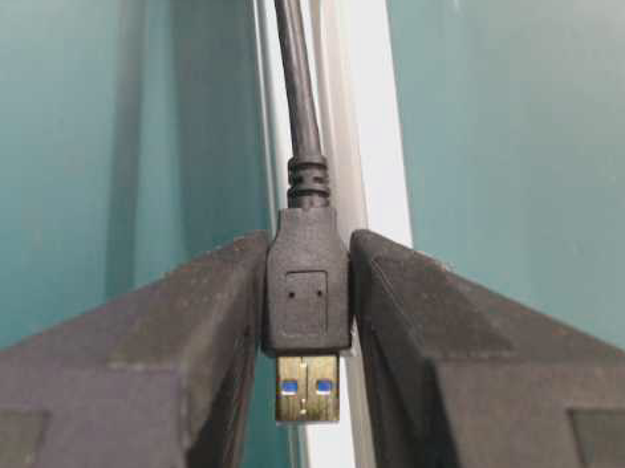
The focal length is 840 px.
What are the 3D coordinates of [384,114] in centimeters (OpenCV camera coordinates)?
(1.7, -2.8, 20.1)

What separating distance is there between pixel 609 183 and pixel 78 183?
0.142 m

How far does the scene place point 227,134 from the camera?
22.0 centimetres

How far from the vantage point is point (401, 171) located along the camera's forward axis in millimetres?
200

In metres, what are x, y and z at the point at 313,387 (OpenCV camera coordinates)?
(0.000, 0.027, 0.149)

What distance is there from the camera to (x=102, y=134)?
0.705ft

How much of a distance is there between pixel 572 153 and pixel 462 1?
0.171ft

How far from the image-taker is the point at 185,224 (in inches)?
8.44

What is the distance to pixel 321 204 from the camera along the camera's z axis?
0.515 ft

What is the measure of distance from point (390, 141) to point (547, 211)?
0.056 m

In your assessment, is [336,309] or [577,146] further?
[577,146]

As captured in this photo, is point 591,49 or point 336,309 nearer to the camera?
point 336,309

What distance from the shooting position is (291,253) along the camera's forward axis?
15.3cm

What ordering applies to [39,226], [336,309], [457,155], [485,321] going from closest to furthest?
[485,321], [336,309], [39,226], [457,155]

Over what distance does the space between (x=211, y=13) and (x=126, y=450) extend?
17.6cm

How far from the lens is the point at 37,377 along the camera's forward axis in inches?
2.98

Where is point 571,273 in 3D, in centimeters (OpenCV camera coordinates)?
(6.9, 1.1, 22.7)

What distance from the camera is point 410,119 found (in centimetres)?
22.8

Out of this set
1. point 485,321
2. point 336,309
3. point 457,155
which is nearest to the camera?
point 485,321

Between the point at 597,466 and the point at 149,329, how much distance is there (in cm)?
4.7

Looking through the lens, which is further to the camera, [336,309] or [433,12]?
[433,12]

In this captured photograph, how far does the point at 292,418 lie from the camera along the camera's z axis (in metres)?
0.148
